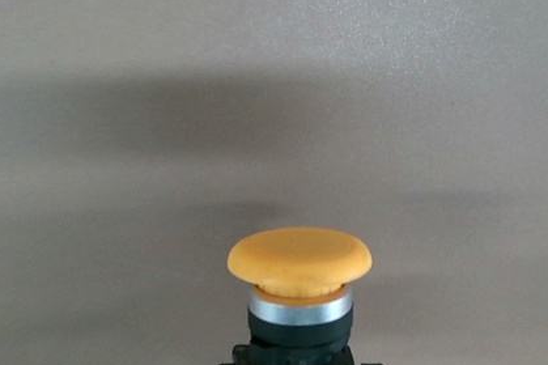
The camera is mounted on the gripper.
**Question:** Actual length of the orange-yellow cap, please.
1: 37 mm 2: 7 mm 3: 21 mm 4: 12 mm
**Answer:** 1

